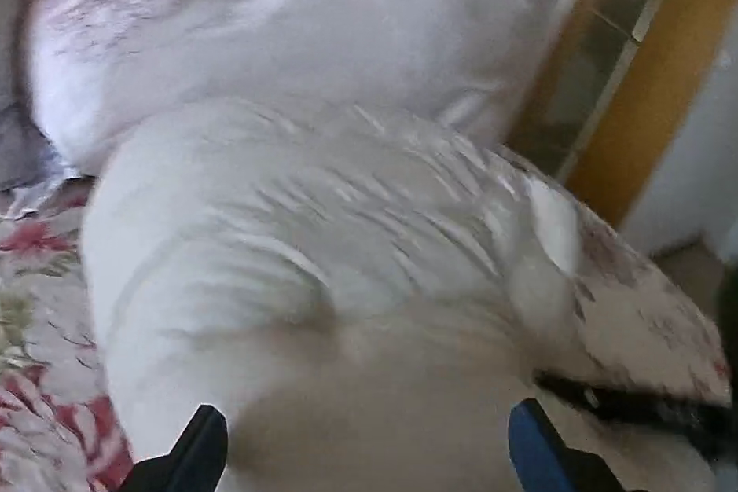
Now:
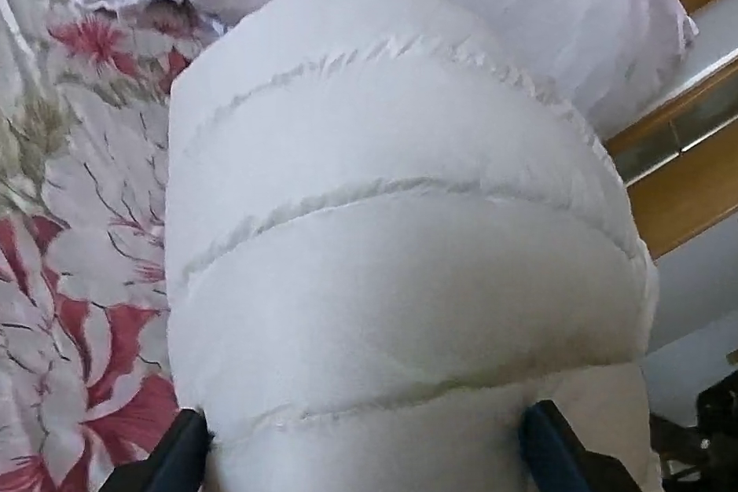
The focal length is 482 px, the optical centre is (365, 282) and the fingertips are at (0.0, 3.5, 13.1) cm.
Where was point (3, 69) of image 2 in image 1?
out of view
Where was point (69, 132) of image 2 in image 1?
[32, 307]
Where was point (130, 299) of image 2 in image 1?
[101, 392]
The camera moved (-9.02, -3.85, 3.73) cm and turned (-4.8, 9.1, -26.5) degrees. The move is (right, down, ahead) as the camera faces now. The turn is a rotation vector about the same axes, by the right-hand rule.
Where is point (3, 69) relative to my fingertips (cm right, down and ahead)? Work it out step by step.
Same point in image 1: out of view, so can't triangulate
Estimated depth ≈ 13.7 cm
Right of the camera ≈ -14.4 cm
Down from the camera ≈ -8.5 cm
From the fingertips = (right, down, depth) - fingertips = (-14.4, -8.5, 13.7) - (0.0, 3.5, 13.1) = (-14.4, -12.0, 0.6) cm
Between the fingers? no
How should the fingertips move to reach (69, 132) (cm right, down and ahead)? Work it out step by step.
Same point in image 1: (32, 307)
Lens distortion: too large to triangulate
Estimated depth ≈ 15.4 cm
Right of the camera ≈ -11.4 cm
Down from the camera ≈ -5.8 cm
From the fingertips = (right, down, depth) - fingertips = (-11.4, -5.8, 15.4) - (0.0, 3.5, 13.1) = (-11.4, -9.3, 2.3) cm
Between the fingers? no
